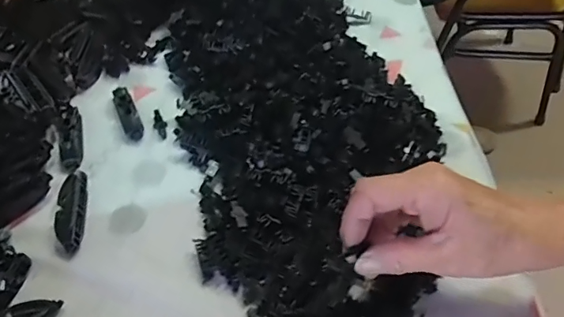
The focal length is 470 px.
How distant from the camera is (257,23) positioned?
1.699ft

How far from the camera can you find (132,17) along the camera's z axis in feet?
1.88

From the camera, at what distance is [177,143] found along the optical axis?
1.505 feet

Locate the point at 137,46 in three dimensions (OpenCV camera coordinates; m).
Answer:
(-0.167, -0.130, 0.548)

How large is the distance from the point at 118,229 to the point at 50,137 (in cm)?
14.0

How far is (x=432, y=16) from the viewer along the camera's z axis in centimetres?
107.0

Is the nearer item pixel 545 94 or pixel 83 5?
pixel 83 5

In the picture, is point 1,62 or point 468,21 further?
point 468,21

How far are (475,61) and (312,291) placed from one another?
946 millimetres

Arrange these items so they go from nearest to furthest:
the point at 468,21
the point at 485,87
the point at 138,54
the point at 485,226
the point at 485,226 → the point at 138,54 → the point at 468,21 → the point at 485,87

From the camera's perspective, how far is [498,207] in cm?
28.6

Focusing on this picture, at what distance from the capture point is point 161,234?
40.1cm

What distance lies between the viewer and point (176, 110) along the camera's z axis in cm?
48.0

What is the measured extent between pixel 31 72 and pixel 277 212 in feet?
1.00

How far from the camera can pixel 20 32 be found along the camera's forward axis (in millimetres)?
575

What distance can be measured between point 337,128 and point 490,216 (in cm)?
17.9

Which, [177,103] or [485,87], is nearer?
[177,103]

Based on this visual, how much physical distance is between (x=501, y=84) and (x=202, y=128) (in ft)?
3.14

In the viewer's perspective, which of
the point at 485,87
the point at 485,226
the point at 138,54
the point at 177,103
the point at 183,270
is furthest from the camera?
the point at 485,87

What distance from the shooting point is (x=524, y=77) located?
3.772 feet

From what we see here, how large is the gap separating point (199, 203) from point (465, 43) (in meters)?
0.90

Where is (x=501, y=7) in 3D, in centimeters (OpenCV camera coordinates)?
(47.8, -33.0, 103.0)

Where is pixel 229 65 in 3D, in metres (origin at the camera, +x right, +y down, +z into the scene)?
(-0.055, -0.097, 0.491)
